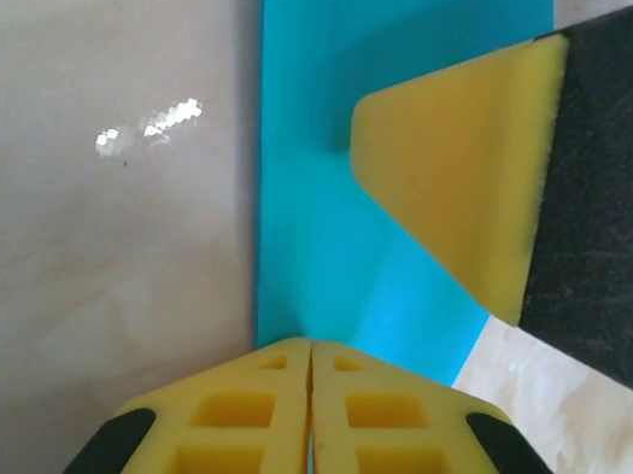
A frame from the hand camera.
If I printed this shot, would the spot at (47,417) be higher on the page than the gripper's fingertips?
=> no
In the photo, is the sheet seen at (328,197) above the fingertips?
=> yes
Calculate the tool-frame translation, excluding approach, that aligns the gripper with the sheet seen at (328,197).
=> right by 0.1 in and up by 1.2 in
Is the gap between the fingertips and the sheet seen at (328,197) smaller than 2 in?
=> yes
